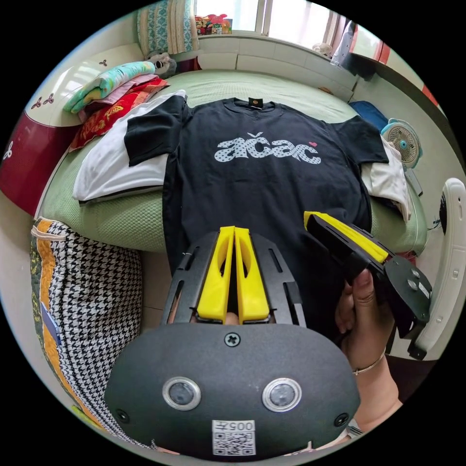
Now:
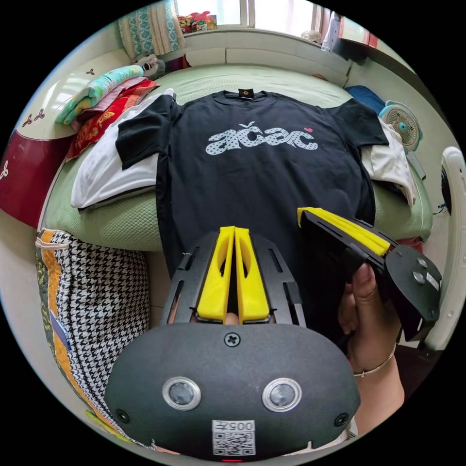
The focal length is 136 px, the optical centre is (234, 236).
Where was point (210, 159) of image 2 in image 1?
[218, 166]
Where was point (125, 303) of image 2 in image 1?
[118, 301]
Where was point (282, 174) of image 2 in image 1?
[287, 186]
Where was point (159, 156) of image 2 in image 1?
[169, 157]
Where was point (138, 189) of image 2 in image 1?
[144, 187]
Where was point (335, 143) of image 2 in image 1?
[337, 158]
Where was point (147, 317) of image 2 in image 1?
[139, 318]
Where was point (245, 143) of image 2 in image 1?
[253, 154]
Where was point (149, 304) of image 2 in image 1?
[142, 304]
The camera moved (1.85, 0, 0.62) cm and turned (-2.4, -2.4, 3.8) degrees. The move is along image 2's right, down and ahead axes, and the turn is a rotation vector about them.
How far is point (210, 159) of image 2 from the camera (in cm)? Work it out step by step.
Same point in image 1: (218, 166)
Lens distortion: too large to triangulate
Estimated depth: about 26.5 cm
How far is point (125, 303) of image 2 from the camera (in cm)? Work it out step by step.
Same point in image 1: (118, 301)
Lens distortion: too large to triangulate
Estimated depth: about 42.5 cm
